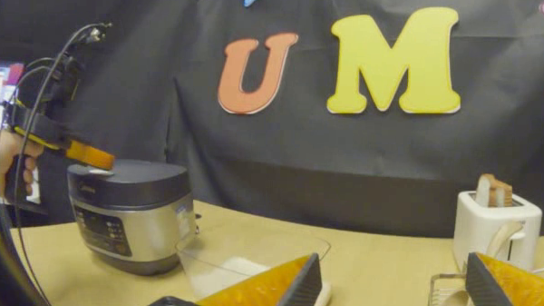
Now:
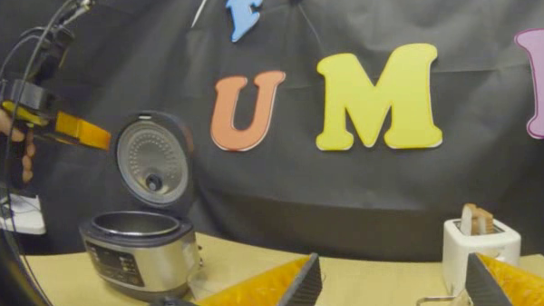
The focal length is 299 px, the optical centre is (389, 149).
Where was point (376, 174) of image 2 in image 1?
[389, 140]
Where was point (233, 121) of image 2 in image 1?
[241, 83]
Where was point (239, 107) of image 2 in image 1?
[249, 69]
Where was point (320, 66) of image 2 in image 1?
[335, 28]
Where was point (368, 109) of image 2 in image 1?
[383, 71]
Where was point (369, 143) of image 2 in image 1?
[383, 106]
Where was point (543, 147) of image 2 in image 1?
out of view
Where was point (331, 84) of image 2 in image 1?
[345, 46]
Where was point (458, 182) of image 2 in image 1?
[475, 150]
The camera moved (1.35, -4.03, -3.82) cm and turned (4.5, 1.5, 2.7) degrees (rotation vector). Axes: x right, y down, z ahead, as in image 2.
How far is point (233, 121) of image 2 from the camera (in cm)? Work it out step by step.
Same point in image 1: (241, 83)
Lens distortion: too large to triangulate
Depth by eye ≈ 93.0 cm
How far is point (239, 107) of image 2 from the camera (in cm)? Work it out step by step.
Same point in image 1: (249, 69)
Lens distortion: too large to triangulate
Depth by eye ≈ 93.4 cm
